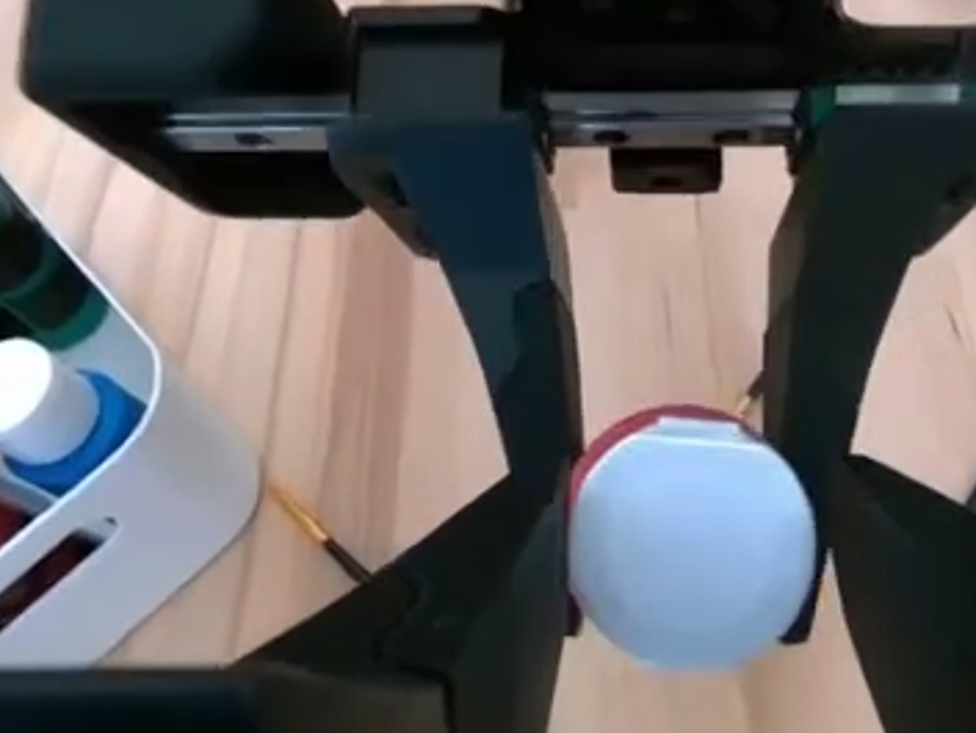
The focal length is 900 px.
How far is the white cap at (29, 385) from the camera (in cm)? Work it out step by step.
Actual span: about 2.5 cm
Opposite edges: (0, 445), (47, 351)
Apparent span = sqrt((47 - 0)^2 + (445 - 351)^2) = 105 px
Distance from the camera = focal length * actual span / apparent span = 900 * 2.5 / 105 = 21.4 cm
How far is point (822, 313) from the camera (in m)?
0.128
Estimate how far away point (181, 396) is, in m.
0.262
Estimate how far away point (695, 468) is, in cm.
9.3
